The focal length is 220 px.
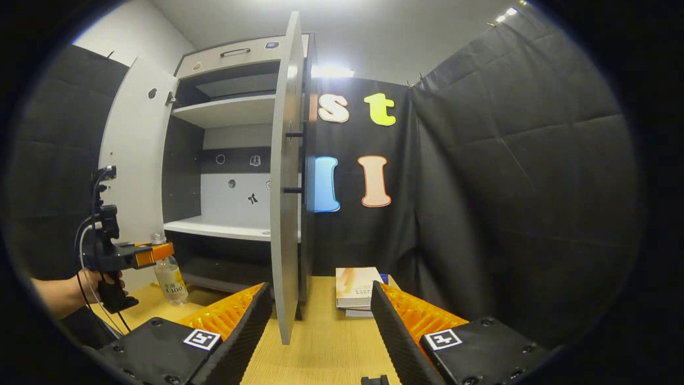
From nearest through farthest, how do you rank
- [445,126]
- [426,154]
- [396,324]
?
1. [396,324]
2. [445,126]
3. [426,154]

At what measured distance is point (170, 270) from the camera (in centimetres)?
34.5

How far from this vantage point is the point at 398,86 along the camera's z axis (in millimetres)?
1244

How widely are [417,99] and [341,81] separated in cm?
50.5

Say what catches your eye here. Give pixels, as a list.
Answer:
- bench (321, 357)

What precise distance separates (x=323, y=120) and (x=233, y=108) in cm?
57.0

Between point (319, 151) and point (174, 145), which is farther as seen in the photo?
point (319, 151)

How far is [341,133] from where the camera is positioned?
1078 millimetres

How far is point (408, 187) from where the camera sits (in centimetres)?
115.3

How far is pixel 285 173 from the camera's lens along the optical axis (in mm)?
329

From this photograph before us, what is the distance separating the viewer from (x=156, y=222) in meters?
0.498

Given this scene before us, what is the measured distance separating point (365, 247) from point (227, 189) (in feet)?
2.460

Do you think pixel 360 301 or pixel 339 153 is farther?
pixel 339 153

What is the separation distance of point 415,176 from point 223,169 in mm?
1004

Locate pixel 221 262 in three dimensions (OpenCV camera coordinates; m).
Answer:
(-0.516, 0.344, 0.744)

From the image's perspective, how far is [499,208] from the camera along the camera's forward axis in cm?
61.2

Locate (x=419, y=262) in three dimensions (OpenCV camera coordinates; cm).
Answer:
(44.6, 44.1, 105.4)

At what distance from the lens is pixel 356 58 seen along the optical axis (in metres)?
1.572
